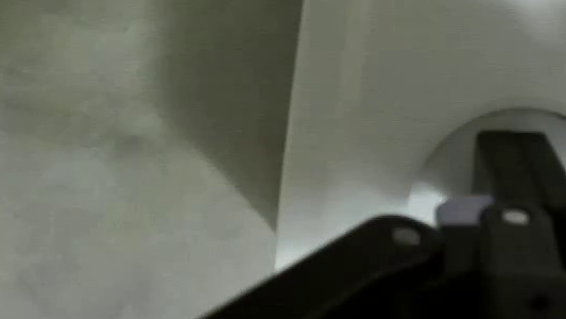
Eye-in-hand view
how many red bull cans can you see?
there aren't any red bull cans in view.

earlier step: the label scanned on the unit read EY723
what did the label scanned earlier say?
it said EY723

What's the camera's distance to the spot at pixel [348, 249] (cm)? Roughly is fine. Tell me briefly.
The spot at pixel [348, 249] sits about 12 cm away.

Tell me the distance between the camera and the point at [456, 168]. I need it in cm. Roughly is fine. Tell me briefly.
Looks like 17 cm.

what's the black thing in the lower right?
it looks like part of the gripper holding the camera.

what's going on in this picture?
a black gripper is up close to a pale, smooth surface with a round feature on it, next to a mottled grey area with a dark shadow.

